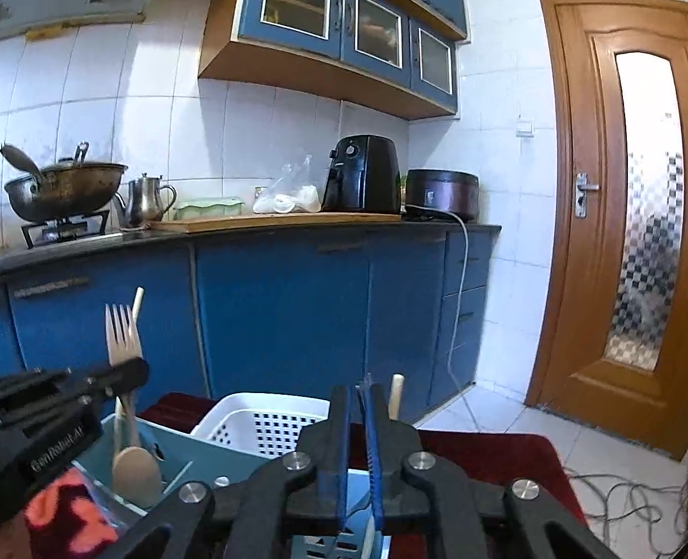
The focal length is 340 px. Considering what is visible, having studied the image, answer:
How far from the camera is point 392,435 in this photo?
0.089m

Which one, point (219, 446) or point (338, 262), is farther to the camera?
point (338, 262)

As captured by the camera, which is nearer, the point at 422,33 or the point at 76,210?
the point at 76,210

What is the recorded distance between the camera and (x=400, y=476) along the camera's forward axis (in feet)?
0.241

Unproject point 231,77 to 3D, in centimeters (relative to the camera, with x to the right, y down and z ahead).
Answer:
(-39.8, -72.1, 99.4)

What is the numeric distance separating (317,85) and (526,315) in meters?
1.276

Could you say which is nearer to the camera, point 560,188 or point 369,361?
point 369,361

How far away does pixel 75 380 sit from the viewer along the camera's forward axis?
5.19 inches

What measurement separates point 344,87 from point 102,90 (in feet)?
2.882

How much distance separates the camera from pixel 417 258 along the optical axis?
1039 millimetres

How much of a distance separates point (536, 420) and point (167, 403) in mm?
1402

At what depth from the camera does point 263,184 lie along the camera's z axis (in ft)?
3.922

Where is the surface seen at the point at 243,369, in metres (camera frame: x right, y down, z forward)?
(-0.223, 0.195, 0.706)

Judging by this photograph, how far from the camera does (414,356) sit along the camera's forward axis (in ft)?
3.710

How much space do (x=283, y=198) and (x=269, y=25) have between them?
0.551 metres

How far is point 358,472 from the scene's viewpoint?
160 millimetres

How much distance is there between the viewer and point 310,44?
0.861 metres

